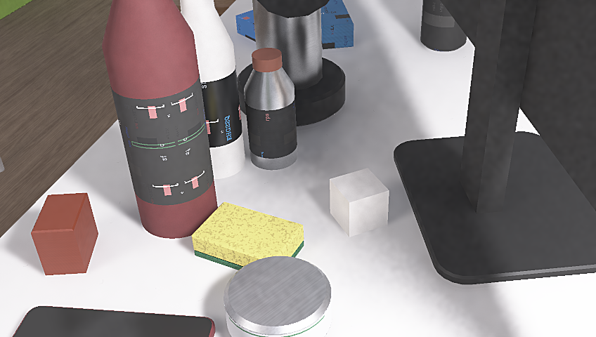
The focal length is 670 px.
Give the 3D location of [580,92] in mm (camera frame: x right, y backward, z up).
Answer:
(195, -463, 53)

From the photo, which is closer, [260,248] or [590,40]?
[590,40]

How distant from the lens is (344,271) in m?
0.589

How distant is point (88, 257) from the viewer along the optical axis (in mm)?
609

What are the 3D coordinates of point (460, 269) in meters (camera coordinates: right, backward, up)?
(0.138, -0.571, -0.086)

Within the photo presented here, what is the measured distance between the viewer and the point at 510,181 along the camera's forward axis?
0.671m

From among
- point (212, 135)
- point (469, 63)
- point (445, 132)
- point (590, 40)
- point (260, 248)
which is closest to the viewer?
point (590, 40)

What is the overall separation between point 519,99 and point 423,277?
172 millimetres

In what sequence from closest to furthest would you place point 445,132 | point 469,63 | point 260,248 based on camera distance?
1. point 260,248
2. point 445,132
3. point 469,63

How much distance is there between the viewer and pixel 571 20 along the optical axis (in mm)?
467

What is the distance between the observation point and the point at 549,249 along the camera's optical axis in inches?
23.10

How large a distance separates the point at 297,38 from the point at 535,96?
30.6cm

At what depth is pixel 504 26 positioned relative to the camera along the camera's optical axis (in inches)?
20.68

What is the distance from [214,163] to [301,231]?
0.146 m

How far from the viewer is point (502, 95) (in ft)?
1.840

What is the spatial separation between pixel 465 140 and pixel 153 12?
1.029 ft

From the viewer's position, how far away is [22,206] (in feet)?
5.733

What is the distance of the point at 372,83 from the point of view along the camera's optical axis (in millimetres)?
877

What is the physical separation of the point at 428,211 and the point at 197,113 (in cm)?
23.5

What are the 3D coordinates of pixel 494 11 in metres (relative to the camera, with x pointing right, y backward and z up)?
(0.158, -0.539, 0.126)

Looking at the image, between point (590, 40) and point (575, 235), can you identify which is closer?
point (590, 40)

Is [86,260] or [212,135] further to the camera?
[212,135]

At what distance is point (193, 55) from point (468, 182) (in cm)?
28.7
